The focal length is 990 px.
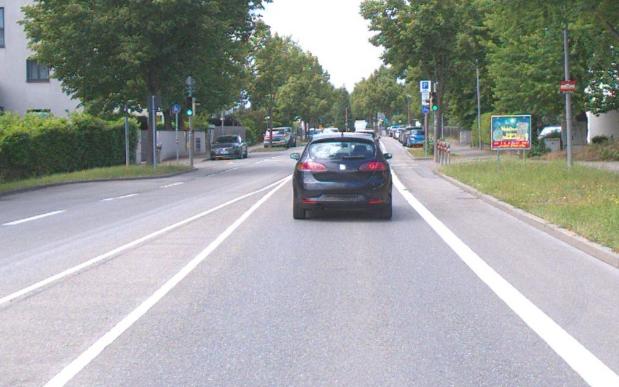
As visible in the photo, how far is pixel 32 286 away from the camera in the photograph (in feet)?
32.4

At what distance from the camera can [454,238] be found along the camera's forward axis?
546 inches

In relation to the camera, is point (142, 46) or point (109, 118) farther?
point (109, 118)

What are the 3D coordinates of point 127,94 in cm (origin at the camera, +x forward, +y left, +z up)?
(4149, 753, 391)

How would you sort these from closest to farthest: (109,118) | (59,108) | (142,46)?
(142,46)
(109,118)
(59,108)

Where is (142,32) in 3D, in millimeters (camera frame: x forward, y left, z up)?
(36388, 6116, 5600)

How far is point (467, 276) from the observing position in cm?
1036

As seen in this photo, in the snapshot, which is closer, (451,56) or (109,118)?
(109,118)

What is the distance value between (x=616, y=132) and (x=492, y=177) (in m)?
25.3

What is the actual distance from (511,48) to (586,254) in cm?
3207

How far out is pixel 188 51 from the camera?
3799cm

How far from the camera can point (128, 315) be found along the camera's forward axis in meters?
8.22

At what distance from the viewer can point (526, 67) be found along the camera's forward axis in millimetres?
42971

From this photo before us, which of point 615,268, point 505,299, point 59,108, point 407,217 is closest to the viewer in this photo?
point 505,299

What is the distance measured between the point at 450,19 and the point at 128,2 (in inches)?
835

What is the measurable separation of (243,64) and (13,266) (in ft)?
188

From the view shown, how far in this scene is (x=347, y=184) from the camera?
16106 millimetres

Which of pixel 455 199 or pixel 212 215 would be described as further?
pixel 455 199

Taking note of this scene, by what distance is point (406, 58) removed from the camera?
2137 inches

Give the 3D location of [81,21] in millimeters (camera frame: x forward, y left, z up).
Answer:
(36876, 8423, 6075)

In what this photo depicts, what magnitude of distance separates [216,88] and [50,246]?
1976 inches

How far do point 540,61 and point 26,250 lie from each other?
33463 millimetres

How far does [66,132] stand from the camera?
46.6 metres
